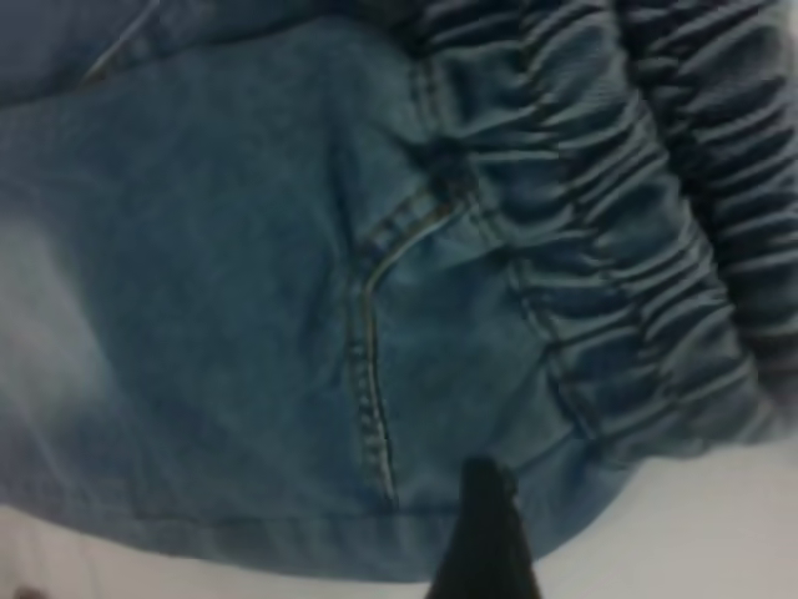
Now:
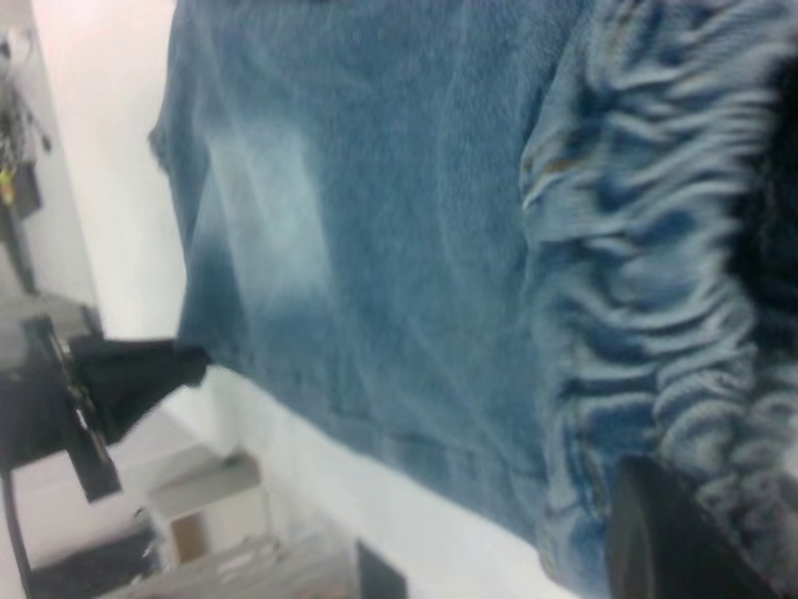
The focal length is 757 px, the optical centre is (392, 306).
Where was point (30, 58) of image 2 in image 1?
out of view
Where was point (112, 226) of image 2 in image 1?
out of view
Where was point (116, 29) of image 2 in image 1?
out of view
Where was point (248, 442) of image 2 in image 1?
[31, 578]
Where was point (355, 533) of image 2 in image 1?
out of view
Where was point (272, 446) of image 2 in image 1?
[59, 574]
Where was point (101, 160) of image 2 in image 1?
out of view
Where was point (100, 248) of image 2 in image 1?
out of view
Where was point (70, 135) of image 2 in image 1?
out of view
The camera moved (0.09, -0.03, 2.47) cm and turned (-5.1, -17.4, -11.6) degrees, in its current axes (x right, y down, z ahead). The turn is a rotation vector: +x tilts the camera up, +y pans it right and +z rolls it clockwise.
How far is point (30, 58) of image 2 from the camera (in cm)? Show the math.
Same point in image 1: out of view, so can't triangulate
Depth by eye ≈ 163.9 cm
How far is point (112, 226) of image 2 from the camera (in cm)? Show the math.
Same point in image 1: out of view, so can't triangulate
Depth by eye ≈ 68.1 cm
